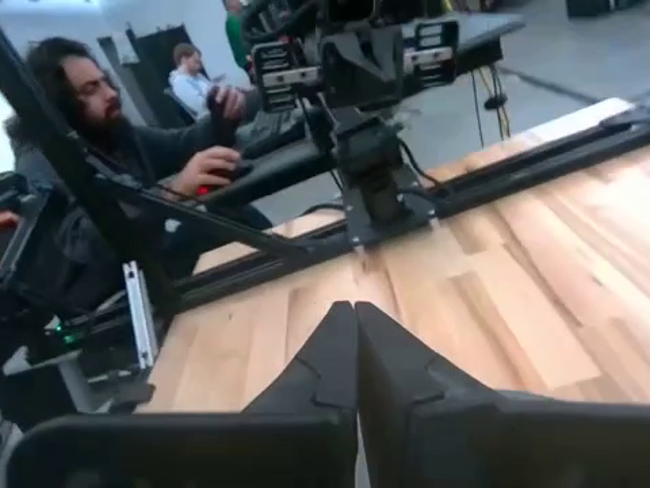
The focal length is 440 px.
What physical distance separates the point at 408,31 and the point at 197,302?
479mm

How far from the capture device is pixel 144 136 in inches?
53.46

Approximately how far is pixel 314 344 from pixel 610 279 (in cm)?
42.3

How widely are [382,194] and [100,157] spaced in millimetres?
385

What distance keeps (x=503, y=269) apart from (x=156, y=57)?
4.970m

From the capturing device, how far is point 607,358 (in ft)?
1.131

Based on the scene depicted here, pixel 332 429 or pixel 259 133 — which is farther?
pixel 259 133

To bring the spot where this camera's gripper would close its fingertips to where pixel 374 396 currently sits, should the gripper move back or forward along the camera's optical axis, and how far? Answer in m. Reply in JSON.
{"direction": "back", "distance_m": 0.029}

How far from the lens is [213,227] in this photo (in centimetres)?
60.3

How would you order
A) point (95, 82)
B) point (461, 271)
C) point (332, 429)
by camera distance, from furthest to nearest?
point (95, 82), point (461, 271), point (332, 429)

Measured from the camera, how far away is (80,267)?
2.334ft

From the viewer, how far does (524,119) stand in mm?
2932

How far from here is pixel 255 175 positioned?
0.910 meters

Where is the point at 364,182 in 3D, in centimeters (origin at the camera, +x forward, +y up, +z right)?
(59.7, 8.3, 5.3)

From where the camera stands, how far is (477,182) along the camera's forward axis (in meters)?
0.627

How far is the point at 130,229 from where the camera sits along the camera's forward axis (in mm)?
606

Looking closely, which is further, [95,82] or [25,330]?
[95,82]

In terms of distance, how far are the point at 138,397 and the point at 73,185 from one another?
0.287 m

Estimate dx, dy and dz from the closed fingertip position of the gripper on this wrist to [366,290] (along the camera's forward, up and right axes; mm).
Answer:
(433, -38, 43)

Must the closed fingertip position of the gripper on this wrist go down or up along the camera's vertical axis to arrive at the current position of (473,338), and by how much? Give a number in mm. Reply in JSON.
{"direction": "down", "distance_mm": 69}

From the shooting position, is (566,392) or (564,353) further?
(564,353)

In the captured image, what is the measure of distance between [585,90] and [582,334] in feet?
10.596

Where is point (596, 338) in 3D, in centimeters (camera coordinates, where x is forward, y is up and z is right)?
(36.4, -7.7, 22.3)

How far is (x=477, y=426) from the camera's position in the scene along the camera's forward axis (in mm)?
47

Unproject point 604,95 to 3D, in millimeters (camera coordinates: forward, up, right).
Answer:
(2821, 941, 1773)

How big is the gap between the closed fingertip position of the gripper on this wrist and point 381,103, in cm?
27.4

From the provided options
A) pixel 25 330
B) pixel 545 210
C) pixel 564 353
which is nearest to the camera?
pixel 564 353
